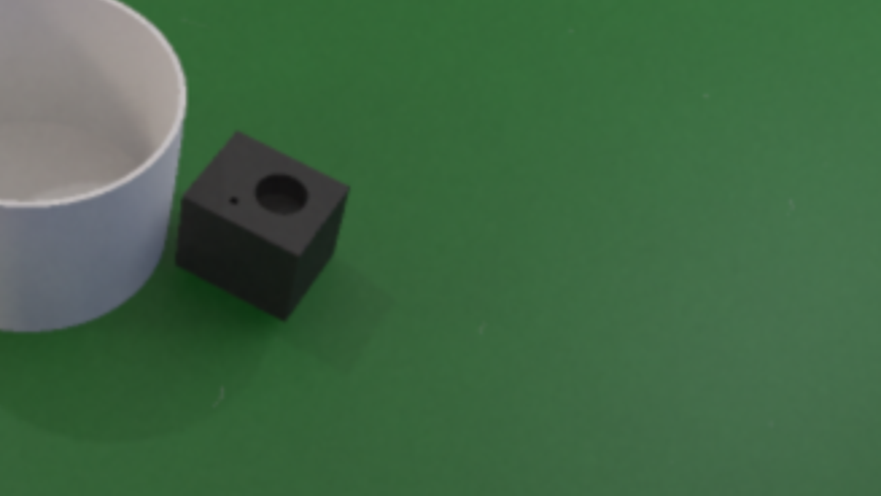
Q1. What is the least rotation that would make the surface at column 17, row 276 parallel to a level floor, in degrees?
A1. about 88°

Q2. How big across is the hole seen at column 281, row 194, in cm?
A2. about 2.9 centimetres

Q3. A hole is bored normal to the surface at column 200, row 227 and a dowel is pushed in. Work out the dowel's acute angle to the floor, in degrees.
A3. about 0°

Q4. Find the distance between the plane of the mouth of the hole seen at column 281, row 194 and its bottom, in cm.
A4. about 1.7 centimetres

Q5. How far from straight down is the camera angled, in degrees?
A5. about 41°

